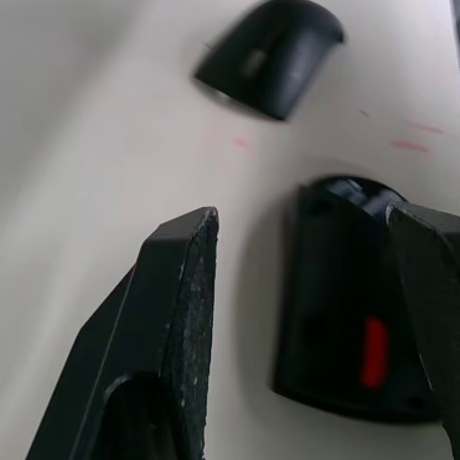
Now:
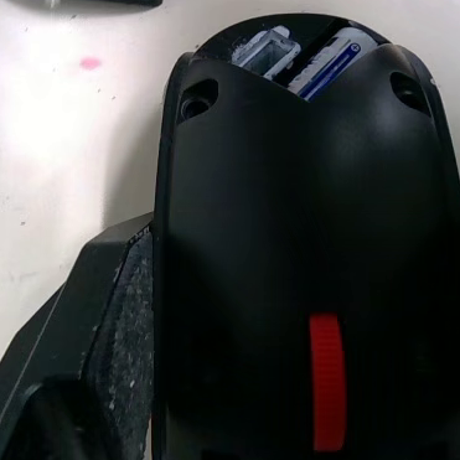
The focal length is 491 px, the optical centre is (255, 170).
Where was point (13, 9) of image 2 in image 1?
[196, 94]
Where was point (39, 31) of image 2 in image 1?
[211, 113]
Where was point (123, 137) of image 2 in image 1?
[252, 191]
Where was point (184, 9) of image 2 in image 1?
[298, 129]
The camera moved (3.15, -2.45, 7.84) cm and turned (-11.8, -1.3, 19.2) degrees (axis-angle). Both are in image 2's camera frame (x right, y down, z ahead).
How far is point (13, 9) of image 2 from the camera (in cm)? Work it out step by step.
Same point in image 1: (196, 94)
Lens distortion: small
With the camera's turn undone = (196, 94) rotated by (11.8, 1.3, -19.2) degrees = (164, 11)
Disparity in x = 164 - 13 = 151 px
Pixels from centre = 164 - 255 = -91 px
Depth = (focal length × move right - pixels from centre × move ahead) / disparity = (491 × 3.15 - (-91) × 7.84) / 151 = (1546.65 - (-713.44)) / 151 = 2260.09 / 151 = 15.0 cm
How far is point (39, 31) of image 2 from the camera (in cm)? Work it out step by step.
Same point in image 1: (211, 113)
Lens distortion: small
With the camera's turn undone = (211, 113) rotated by (11.8, 1.3, -19.2) degrees = (186, 26)
Disparity in x = 186 - 39 = 147 px
Pixels from centre = 186 - 255 = -69 px
Depth = (focal length × move right - pixels from centre × move ahead) / disparity = (491 × 3.15 - (-69) × 7.84) / 147 = (1546.65 - (-540.96)) / 147 = 2087.61 / 147 = 14.2 cm
